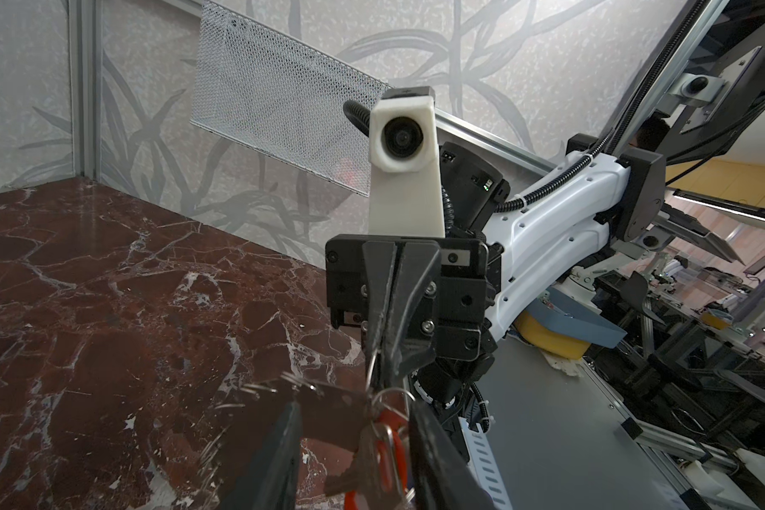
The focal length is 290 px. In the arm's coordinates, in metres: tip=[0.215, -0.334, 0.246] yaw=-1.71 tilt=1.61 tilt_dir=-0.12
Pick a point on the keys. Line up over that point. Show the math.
Keys: pixel (390, 430)
Spot straight below the gripper: below the image
Gap right in the image ≈ 0.015 m
Gap up in the image ≈ 0.002 m
Image right, in the arm's axes = (cos(yaw), sin(yaw)) = (cos(-1.71), sin(-1.71)) = (-0.139, -0.990)
Image up, in the arm's axes = (-sin(yaw), cos(yaw)) = (0.990, -0.139)
Move = gap right · image right + gap up · image up = 0.015 · (-0.139, -0.990) + 0.002 · (0.990, -0.139) = (0.000, -0.015) m
Goal = tip + move = (0.215, -0.334) + (0.000, -0.015) = (0.215, -0.349) m
Distance to move = √(0.000² + (-0.015)²) = 0.015 m
Lined up already (within 0.02 m)? 0.015 < 0.02, so yes
